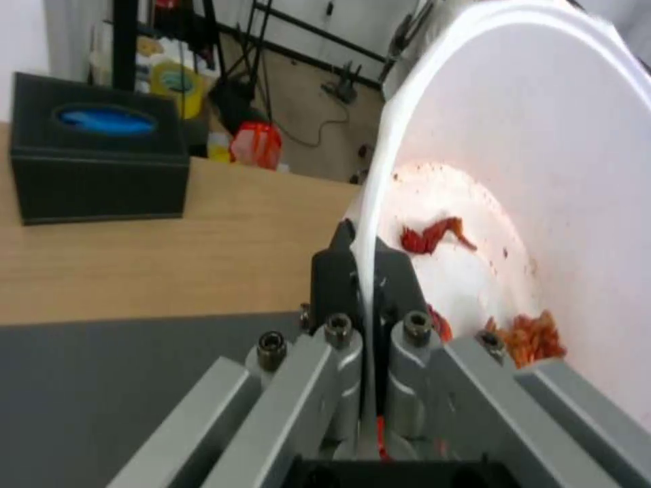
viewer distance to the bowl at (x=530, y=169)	0.21 m
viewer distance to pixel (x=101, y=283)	0.46 m
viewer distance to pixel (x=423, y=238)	0.21 m
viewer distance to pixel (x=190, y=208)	0.59 m
